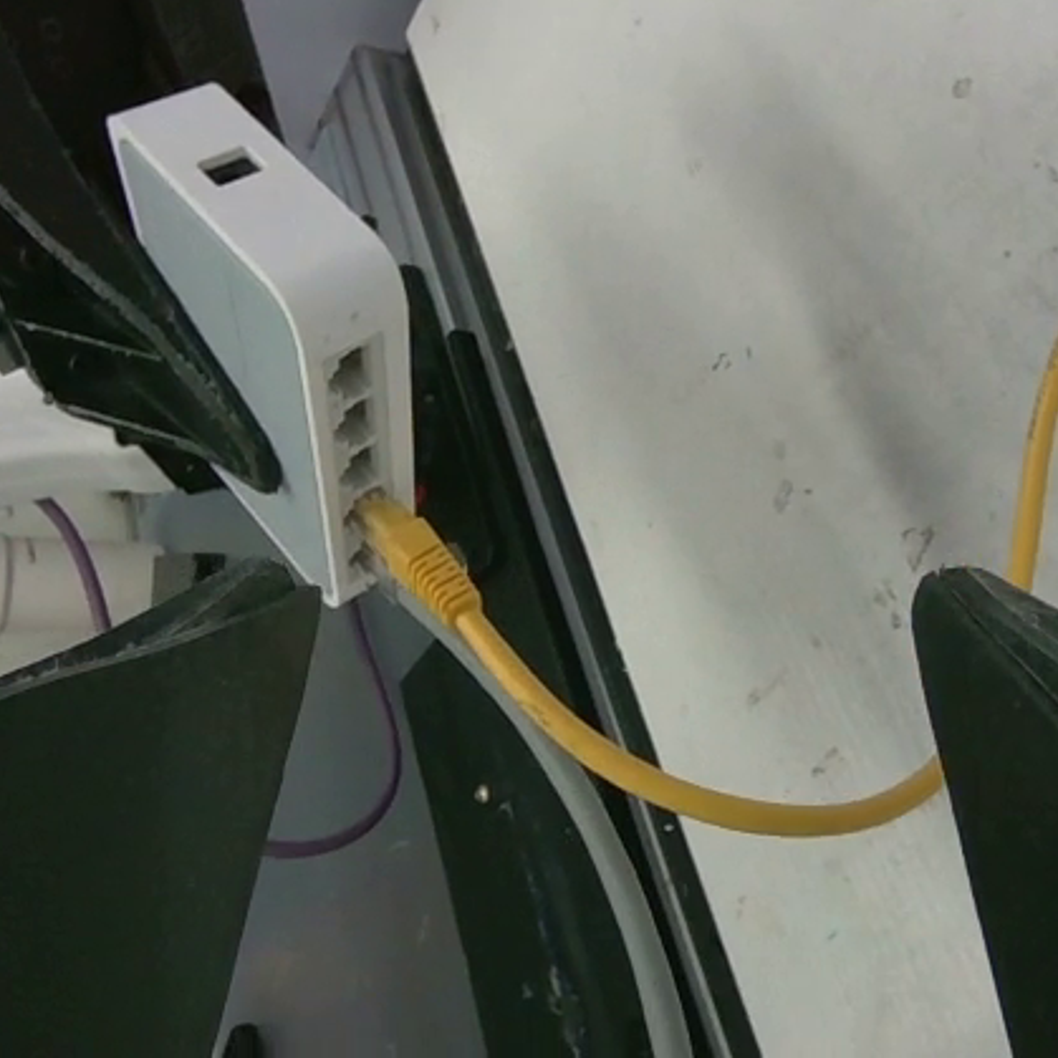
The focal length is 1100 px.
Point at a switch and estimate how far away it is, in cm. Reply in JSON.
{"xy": [286, 311], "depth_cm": 18.8}
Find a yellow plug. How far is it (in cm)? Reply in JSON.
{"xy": [417, 561], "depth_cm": 22.4}
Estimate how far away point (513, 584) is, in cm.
51.2
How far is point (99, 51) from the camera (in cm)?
24.9
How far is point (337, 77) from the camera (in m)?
0.72
